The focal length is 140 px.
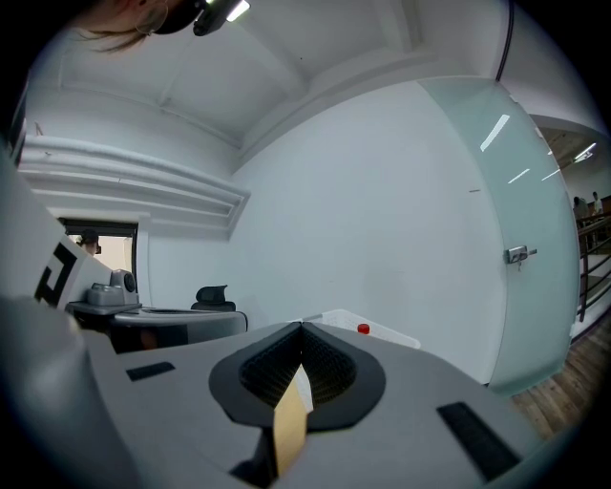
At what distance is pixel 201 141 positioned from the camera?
4.525 ft

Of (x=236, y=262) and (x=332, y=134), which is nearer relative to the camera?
(x=332, y=134)

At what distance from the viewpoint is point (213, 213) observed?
1.519 meters

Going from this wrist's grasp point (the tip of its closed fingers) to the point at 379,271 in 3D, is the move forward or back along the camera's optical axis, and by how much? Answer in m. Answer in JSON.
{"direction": "forward", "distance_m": 0.724}

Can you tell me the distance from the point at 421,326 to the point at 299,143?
1.679 m

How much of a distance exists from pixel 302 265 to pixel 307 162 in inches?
33.47

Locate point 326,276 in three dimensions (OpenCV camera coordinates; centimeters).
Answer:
(16.5, 19.3, 101.3)

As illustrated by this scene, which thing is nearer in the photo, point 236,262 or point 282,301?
point 282,301

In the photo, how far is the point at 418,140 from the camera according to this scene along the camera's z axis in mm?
664

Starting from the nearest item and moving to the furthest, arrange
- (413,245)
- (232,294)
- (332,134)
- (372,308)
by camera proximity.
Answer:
(413,245) < (372,308) < (332,134) < (232,294)

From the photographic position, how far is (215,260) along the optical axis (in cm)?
153.3

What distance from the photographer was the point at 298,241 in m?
1.143

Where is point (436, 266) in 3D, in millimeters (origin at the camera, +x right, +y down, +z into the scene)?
(761, 100, 654)

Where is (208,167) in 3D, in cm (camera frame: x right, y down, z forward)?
(-117.9, -101.6, 146.2)

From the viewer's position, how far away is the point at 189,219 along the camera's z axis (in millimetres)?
1324

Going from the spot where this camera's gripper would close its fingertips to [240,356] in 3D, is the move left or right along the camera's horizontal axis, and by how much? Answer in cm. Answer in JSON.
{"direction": "left", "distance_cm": 2.4}

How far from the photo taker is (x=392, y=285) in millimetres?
785

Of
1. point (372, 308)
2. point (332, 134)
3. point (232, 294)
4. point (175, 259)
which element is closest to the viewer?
point (372, 308)

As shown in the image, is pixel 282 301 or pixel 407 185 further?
pixel 282 301

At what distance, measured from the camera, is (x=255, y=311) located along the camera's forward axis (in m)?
1.414

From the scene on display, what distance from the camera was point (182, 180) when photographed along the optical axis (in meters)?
1.045

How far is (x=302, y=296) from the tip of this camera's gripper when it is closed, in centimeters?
106.3

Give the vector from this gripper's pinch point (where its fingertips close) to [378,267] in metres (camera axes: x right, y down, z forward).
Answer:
(0.469, 0.061, 0.727)

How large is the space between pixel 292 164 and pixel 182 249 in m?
1.394

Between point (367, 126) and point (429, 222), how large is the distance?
814 millimetres

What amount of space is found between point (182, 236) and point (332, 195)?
60.22 inches

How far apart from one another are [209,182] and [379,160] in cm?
138.1
